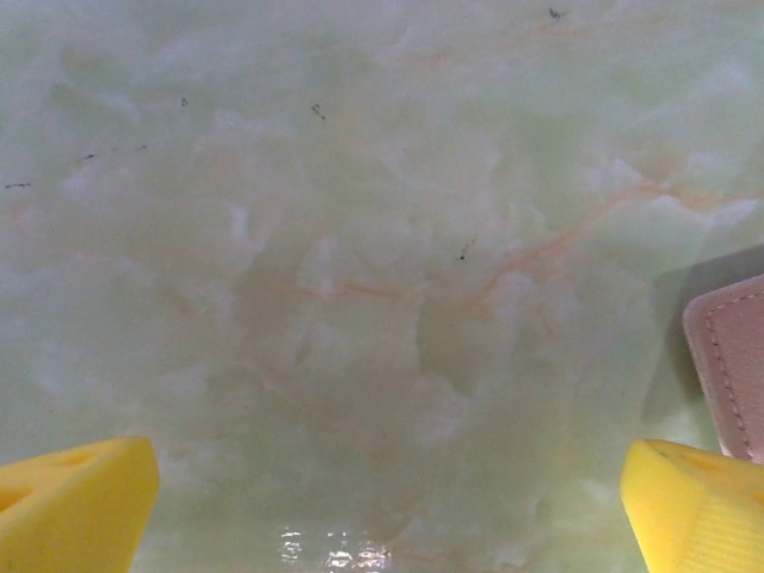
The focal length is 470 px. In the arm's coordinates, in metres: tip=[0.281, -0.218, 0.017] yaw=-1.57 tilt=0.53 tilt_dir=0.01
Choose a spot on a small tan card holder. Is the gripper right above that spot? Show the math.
Small tan card holder: pixel (722, 319)
Going straight down, the gripper lands at: (387, 427)
Gap right in the image ≈ 0.069 m
Gap up in the image ≈ 0.024 m
Image right, in the arm's axes = (cos(yaw), sin(yaw)) = (cos(-1.57), sin(-1.57)) = (0.001, -1.000)
Image up, in the arm's axes = (-sin(yaw), cos(yaw)) = (1.000, 0.001)
Move = gap right × image right + gap up × image up = 0.069 × (0.001, -1.000) + 0.024 × (1.000, 0.001) = (0.024, -0.069) m
New position = tip + move = (0.281, -0.218) + (0.024, -0.069) = (0.305, -0.287) m
Length of the move = √(0.024² + (-0.069)²) = 0.073 m
Lined up (within 0.02 m)? 0.073 ≥ 0.02, so no
